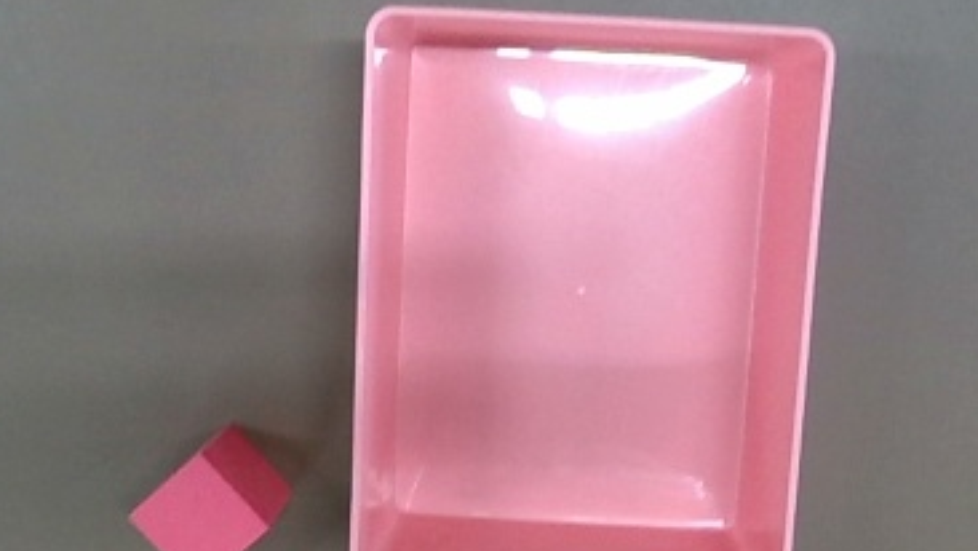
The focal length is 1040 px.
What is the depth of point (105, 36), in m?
0.63
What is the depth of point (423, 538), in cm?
63.0
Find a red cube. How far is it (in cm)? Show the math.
Position in the image: (209, 509)
Opposite edges: (180, 469), (251, 546)
Apparent size = sqrt((251 - 180)^2 + (546 - 469)^2) = 105 px
Actual size: about 6.1 cm
Depth = focal length * actual size / apparent size = 1040 * 6.1 / 105 = 60.4 cm
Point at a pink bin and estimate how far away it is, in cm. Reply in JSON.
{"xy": [591, 322], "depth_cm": 64.1}
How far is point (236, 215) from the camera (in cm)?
64.0
